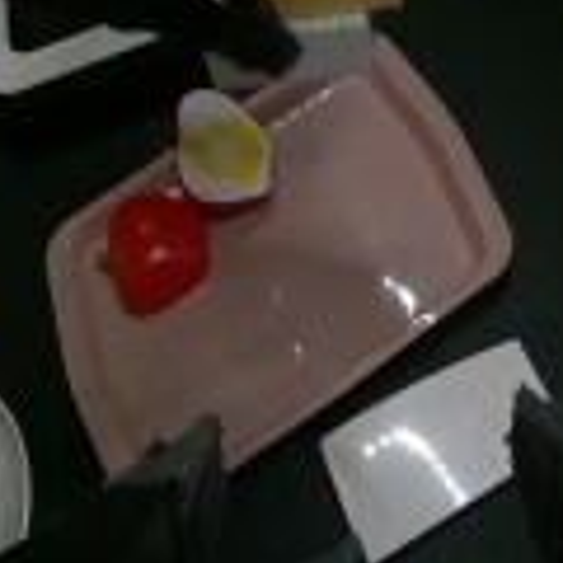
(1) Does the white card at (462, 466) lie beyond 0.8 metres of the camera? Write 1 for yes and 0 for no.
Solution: 0
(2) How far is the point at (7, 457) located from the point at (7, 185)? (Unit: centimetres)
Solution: Around 14.9 centimetres, point to point.
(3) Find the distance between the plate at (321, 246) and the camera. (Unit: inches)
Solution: About 15.5 inches.
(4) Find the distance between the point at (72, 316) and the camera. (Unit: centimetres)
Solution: Looks like 39.1 centimetres.
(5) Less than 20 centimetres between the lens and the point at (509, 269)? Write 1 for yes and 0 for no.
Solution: 0
